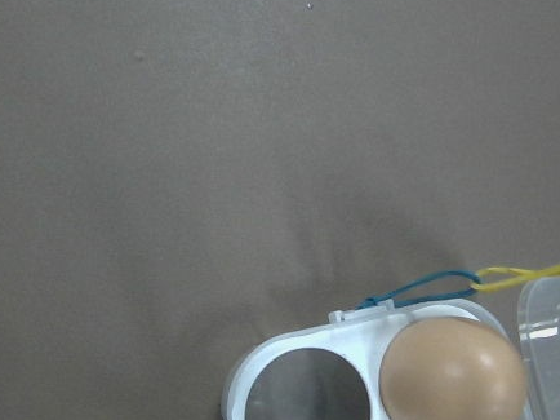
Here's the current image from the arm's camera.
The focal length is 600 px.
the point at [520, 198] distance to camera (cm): 26.3
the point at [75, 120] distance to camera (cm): 22.9
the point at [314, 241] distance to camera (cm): 23.8
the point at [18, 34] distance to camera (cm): 23.2
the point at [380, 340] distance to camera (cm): 20.2
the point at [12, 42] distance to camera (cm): 23.1
